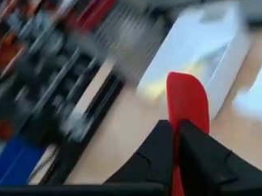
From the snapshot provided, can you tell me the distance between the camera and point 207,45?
0.514 m

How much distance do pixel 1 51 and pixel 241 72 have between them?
182.9cm

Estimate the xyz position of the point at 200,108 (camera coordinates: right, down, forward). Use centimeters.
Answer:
(2.8, 0.4, 10.6)

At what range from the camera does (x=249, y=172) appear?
0.061 metres

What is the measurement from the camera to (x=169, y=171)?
0.212 ft

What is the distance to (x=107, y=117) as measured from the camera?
25.85 inches

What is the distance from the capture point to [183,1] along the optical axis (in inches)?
93.12

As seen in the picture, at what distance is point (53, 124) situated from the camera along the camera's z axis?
24.30 inches

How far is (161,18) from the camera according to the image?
0.697 m

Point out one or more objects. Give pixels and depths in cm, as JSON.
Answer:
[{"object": "red mini spatula", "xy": [187, 104], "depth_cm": 10.5}]

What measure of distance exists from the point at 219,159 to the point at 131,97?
56.4 cm

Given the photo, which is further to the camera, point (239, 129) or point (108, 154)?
point (108, 154)

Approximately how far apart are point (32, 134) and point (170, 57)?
1.123 feet

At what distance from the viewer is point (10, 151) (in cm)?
206.5

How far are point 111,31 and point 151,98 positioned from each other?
0.187 metres

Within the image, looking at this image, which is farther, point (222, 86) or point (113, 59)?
point (113, 59)

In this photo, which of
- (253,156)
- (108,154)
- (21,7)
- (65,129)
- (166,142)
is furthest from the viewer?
(21,7)

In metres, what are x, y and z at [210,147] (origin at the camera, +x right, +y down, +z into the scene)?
(0.024, 0.015, 0.077)
